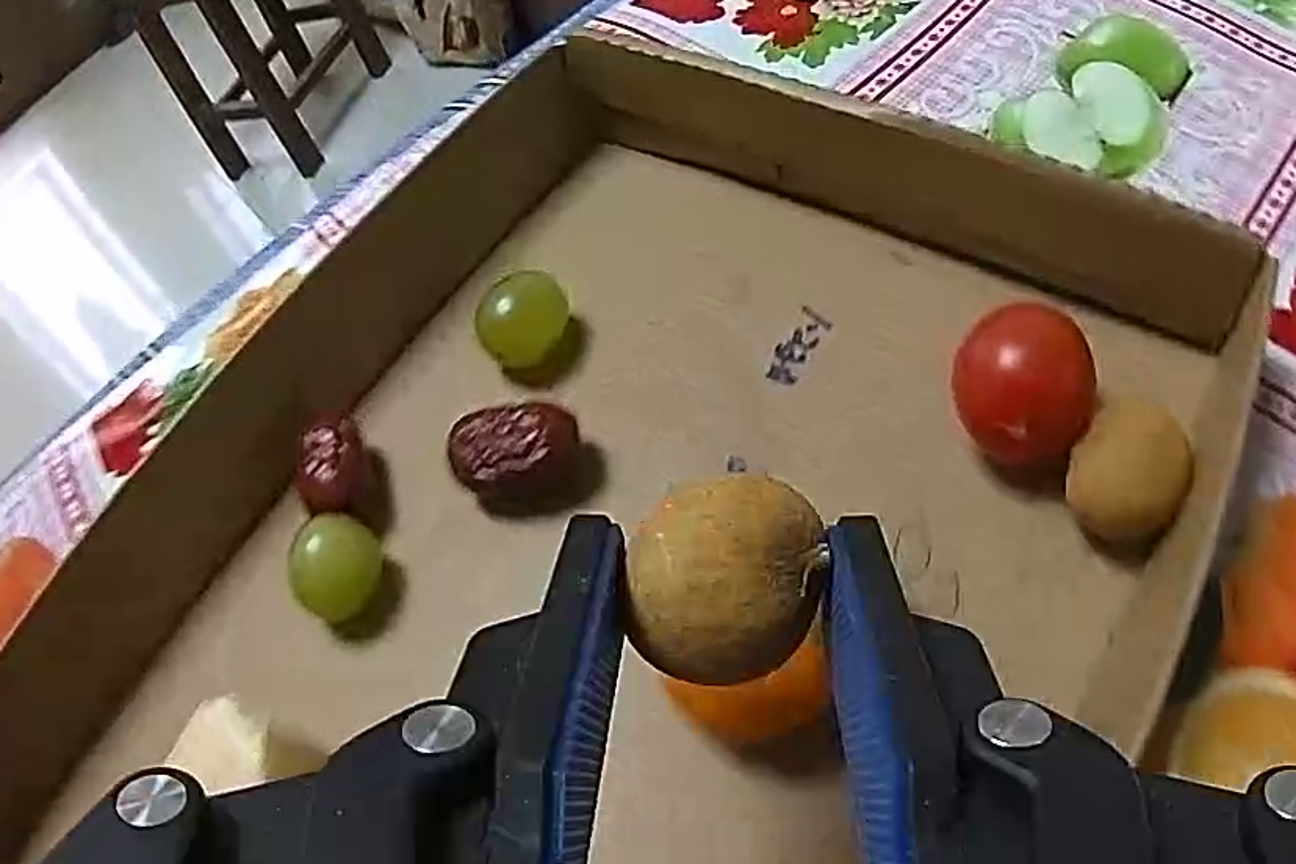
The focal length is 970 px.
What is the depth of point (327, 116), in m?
1.801
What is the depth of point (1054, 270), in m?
0.225
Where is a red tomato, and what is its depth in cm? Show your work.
Position in the image: (1024, 381)
Edges: (1023, 302), (1023, 468)
Size in the image = 468 - 302 = 166 px
True size ≈ 3.4 cm
Distance from the camera = focal length * true size / size in the image = 970 * 3.4 / 166 = 19.9 cm
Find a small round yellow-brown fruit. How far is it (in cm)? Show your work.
Position in the image: (730, 564)
Edges: (726, 476), (726, 684)
Size in the image = 684 - 476 = 208 px
True size ≈ 2.6 cm
Distance from the camera = focal length * true size / size in the image = 970 * 2.6 / 208 = 12.1 cm
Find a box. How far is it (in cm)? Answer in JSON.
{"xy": [781, 260], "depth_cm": 25.1}
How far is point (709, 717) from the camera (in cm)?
16.0
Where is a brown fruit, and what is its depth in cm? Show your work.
Position in the image: (503, 451)
Edges: (448, 460), (580, 444)
Size in the image = sqrt((580 - 448)^2 + (460 - 444)^2) = 133 px
True size ≈ 3.0 cm
Distance from the camera = focal length * true size / size in the image = 970 * 3.0 / 133 = 21.9 cm
